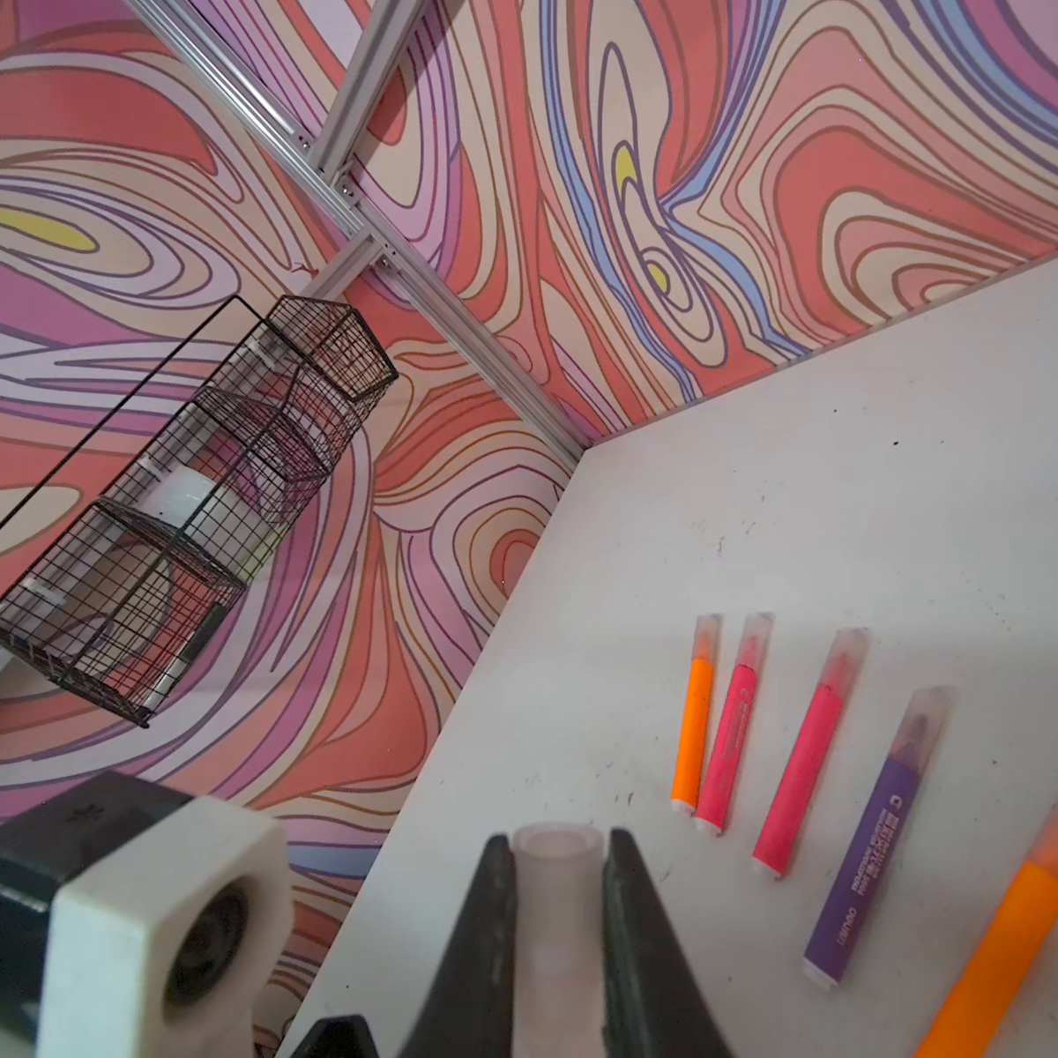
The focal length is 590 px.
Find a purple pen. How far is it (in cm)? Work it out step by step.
Location: (864, 865)
Endpoints: (816, 982), (939, 687)
Size in pixels = √((939 - 816)² + (982 - 687)²) = 320 px
Physical size ≈ 14.3 cm
Depth = focal length × physical size / size in pixels = 590 × 14.3 / 320 = 26.4 cm
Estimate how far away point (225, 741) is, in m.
0.589
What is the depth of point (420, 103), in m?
0.607
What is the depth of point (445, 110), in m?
0.600
